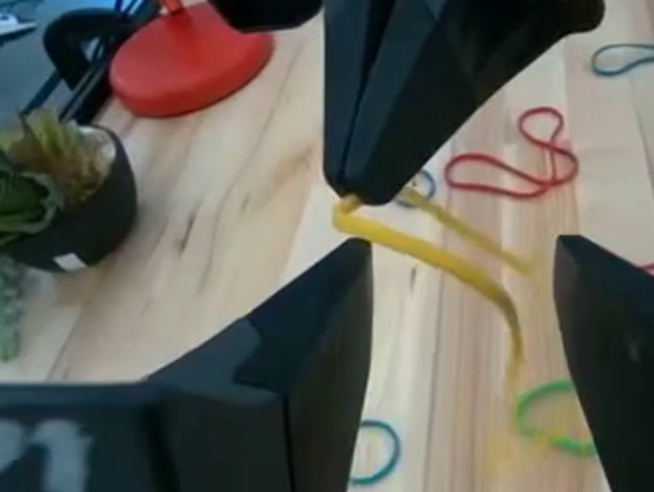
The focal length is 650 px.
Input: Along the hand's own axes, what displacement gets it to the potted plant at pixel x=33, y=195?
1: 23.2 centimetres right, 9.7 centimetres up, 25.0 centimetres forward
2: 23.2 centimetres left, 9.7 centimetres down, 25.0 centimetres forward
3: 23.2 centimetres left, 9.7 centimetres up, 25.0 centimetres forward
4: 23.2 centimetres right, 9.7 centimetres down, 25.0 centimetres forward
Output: 2
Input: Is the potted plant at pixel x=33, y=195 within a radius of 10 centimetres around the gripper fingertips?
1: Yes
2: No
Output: 2
